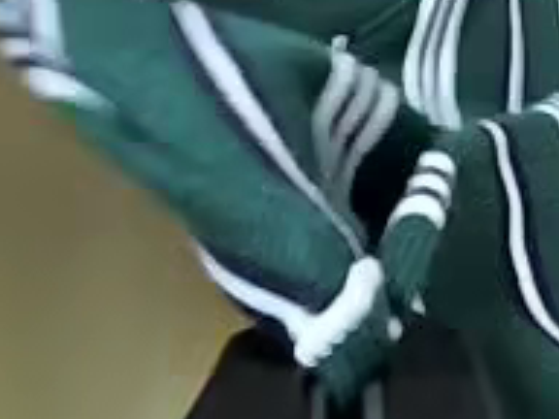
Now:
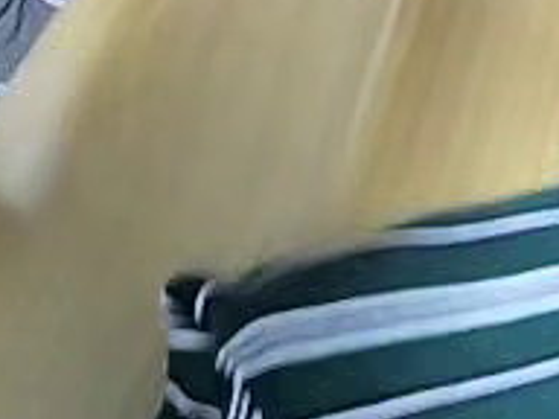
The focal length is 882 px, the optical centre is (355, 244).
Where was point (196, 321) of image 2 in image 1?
moved
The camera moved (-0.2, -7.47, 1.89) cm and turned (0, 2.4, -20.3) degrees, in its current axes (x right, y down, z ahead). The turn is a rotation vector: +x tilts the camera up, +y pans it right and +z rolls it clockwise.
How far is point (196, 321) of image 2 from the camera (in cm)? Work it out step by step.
Same point in image 1: it moved, so can't triangulate
Depth by eye ≈ 20.3 cm
